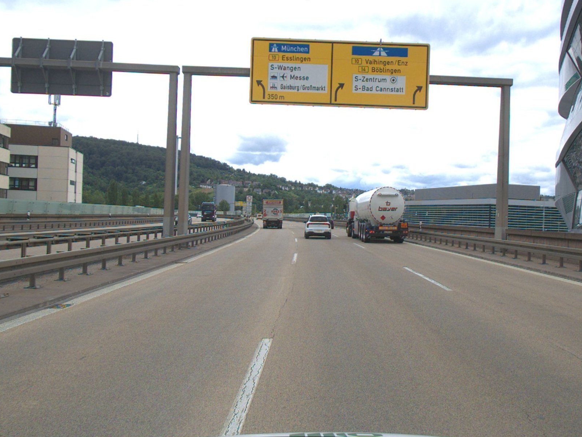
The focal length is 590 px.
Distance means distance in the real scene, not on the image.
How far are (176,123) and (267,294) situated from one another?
16.9m

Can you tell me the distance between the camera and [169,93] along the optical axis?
87.0ft

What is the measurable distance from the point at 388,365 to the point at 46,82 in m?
25.4

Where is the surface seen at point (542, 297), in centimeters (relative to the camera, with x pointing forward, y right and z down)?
(1147, 495, 149)

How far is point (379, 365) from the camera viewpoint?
6.20 metres

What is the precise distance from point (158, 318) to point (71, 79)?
2147 cm

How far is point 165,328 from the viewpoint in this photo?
26.7 feet

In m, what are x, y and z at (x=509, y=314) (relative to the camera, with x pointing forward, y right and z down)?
(9.44, 3.54, 1.48)

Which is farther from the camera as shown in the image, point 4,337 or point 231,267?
point 231,267

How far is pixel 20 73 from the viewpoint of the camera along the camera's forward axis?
89.3 feet

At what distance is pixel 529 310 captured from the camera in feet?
32.2

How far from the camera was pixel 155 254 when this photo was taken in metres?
21.5

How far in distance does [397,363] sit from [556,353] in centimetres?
199

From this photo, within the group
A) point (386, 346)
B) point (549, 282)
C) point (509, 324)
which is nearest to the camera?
point (386, 346)

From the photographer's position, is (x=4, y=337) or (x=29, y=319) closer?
(x=4, y=337)

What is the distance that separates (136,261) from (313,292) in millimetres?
8085

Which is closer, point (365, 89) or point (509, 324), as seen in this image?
point (509, 324)

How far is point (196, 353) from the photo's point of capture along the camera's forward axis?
6.68 m

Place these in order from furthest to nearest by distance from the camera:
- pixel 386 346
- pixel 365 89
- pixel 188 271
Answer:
pixel 365 89 → pixel 188 271 → pixel 386 346

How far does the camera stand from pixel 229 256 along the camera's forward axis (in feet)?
74.0

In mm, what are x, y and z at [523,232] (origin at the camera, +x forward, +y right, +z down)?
(23781, 9524, 527)

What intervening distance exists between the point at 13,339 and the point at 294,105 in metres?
20.3

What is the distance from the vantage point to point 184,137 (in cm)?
2650
